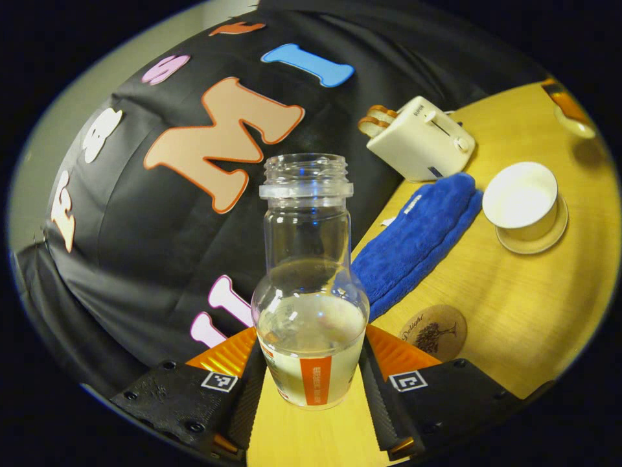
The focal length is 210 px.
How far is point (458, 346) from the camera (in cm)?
13.7
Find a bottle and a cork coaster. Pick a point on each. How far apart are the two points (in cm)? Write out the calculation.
Bottle: at (310, 302), depth ~ 8.2 cm
Cork coaster: at (433, 329), depth ~ 18.0 cm
Gap in the image plane ~ 15.7 cm
Depth gap = 18.0 - 8.2 = 9.8 cm
Distance = sqrt(gap in the image plane**2 + depth gap**2) = sqrt(15.7**2 + 9.8**2) = 18.5 cm
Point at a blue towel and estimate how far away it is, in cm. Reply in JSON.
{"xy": [431, 234], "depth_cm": 25.0}
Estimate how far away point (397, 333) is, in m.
0.222
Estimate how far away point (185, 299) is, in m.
0.510
